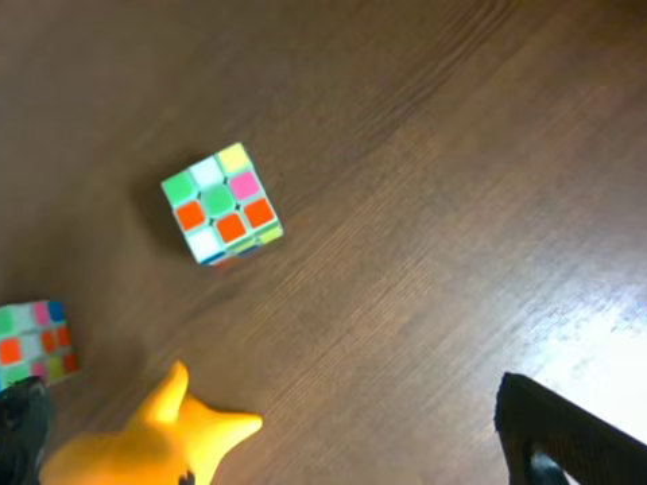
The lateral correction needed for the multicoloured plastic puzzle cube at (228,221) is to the left.
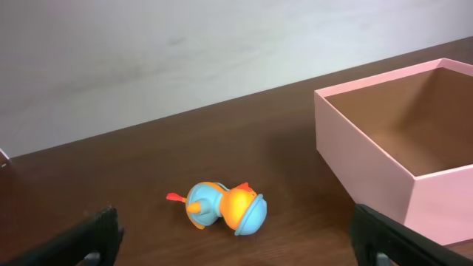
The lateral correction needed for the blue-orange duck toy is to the left.
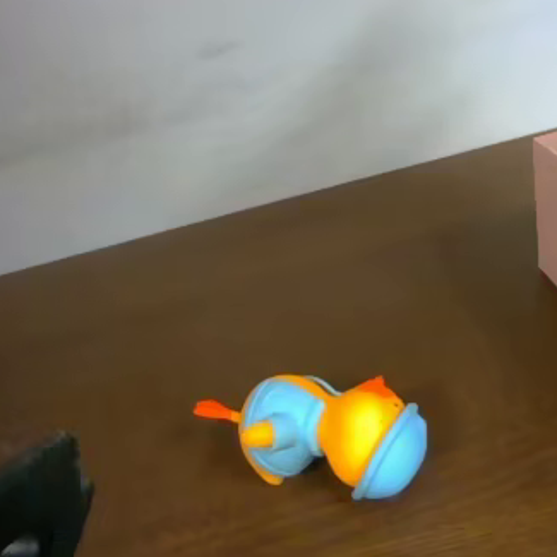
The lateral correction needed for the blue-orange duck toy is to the left.
